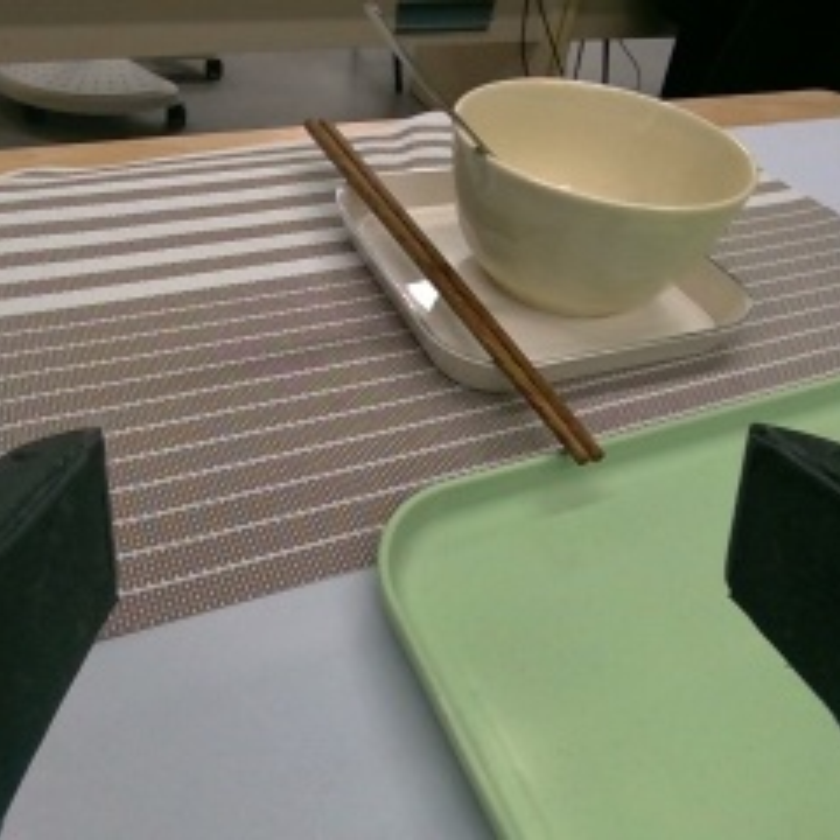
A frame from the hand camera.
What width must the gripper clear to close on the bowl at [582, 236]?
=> 0.103 meters
